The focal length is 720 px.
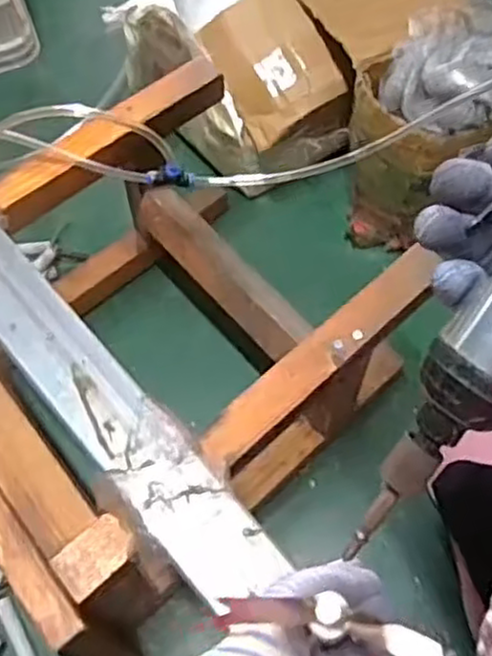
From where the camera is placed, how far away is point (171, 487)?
504 mm

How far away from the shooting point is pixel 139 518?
49.7 cm

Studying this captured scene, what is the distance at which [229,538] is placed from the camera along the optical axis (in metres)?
0.49

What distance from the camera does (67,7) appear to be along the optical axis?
1164 millimetres

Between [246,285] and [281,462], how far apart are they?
186 millimetres

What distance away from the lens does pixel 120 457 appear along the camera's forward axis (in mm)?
516

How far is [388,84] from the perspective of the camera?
0.77 meters

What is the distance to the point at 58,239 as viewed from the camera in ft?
3.10

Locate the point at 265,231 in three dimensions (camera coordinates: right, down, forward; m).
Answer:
(0.027, -0.134, 0.982)

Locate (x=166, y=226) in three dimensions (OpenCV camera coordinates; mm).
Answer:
(-88, -115, 798)

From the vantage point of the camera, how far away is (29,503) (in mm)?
543

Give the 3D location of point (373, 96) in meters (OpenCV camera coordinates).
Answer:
(0.140, -0.256, 0.765)

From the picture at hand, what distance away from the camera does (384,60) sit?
782 millimetres

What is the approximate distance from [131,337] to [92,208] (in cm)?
17.6

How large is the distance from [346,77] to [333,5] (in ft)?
0.32

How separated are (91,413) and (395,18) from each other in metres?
0.60

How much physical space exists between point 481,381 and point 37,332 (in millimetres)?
377
